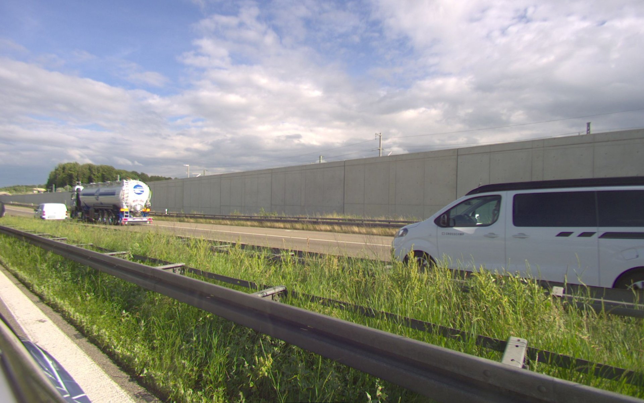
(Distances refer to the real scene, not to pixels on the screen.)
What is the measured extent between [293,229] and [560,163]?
17.8 metres

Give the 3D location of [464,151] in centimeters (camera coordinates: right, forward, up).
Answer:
(1035, 2357, 330)

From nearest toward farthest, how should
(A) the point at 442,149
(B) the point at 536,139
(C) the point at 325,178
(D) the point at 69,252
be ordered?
(D) the point at 69,252 < (B) the point at 536,139 < (A) the point at 442,149 < (C) the point at 325,178

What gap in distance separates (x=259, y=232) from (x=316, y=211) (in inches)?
407

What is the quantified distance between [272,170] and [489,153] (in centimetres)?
2198

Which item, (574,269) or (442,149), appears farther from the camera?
(442,149)

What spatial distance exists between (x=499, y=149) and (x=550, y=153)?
2.85 m

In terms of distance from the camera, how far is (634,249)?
4.56 metres

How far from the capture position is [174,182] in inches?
2047

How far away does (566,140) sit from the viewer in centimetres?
1976

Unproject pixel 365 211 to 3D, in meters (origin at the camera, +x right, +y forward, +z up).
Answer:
(4.20, 28.80, -0.91)

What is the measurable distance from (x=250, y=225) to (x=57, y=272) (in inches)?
906

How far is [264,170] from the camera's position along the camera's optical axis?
37850 mm

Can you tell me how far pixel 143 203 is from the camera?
2661 centimetres

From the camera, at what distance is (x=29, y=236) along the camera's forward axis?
904cm

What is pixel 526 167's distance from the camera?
21.1 metres

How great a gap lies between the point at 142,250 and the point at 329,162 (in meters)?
26.0

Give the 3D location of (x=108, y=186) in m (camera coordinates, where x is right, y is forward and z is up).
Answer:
(-18.76, 30.12, 1.18)

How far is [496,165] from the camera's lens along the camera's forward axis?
22168mm

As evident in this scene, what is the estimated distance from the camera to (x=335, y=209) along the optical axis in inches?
1220

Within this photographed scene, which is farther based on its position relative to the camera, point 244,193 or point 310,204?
point 244,193

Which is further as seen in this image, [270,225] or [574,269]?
[270,225]

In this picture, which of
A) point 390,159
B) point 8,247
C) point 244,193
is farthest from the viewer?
point 244,193
